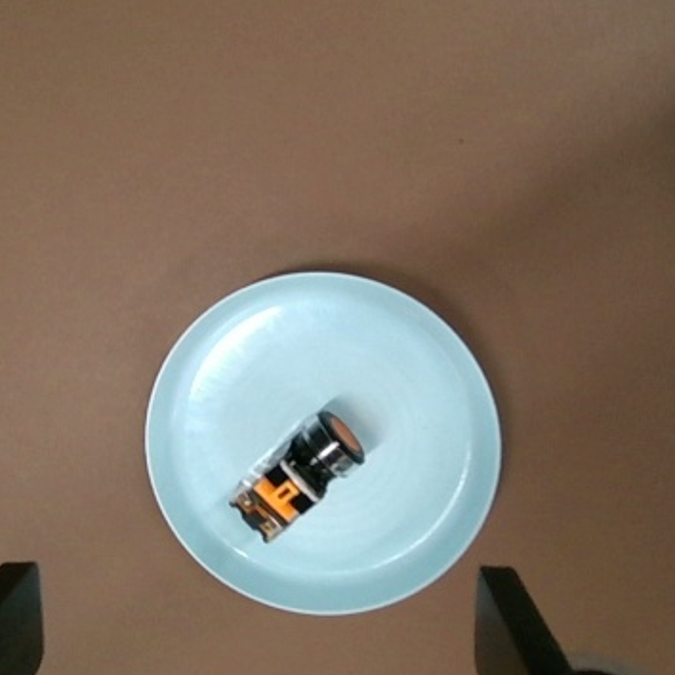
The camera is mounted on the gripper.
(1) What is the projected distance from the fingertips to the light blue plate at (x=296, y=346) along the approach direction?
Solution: Approx. 22.9 cm.
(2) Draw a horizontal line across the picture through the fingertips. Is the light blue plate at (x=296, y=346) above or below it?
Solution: Above.
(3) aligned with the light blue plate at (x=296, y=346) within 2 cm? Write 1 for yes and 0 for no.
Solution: 0
